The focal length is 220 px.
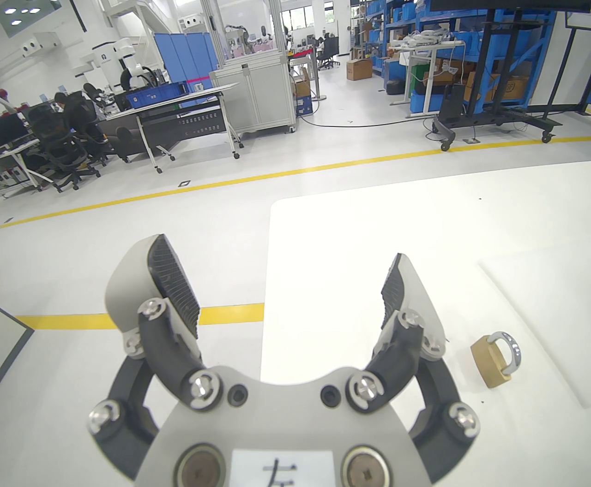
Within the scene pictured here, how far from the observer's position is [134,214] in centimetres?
206.6

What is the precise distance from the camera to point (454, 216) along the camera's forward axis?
1.255 feet

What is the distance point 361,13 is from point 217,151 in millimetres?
5984

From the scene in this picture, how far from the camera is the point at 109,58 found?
2.564 meters

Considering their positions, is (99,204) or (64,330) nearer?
(64,330)

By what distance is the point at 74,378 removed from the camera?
39.43 inches

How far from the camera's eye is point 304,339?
28.2 cm

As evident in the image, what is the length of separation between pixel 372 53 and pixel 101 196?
6.236 metres

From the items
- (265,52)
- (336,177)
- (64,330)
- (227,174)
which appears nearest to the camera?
(64,330)

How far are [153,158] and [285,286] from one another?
2927 millimetres

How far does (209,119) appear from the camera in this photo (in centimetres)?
244.7

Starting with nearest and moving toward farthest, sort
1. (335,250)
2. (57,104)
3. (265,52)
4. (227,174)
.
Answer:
(335,250), (227,174), (265,52), (57,104)

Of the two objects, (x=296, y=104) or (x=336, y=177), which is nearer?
(x=336, y=177)

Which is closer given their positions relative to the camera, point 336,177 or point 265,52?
point 336,177

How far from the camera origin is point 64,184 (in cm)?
296.7

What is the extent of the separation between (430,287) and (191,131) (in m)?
2.913

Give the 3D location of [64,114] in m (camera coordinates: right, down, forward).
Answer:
(-3.131, -1.821, 2.818)

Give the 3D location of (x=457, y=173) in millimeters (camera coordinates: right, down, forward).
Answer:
(1325, -545, 1655)

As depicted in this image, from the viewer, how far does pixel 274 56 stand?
100.99 inches

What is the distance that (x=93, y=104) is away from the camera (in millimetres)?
3025

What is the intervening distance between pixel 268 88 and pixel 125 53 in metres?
1.822

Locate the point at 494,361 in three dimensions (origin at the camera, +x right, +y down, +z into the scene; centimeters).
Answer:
(20.5, 11.7, 20.2)
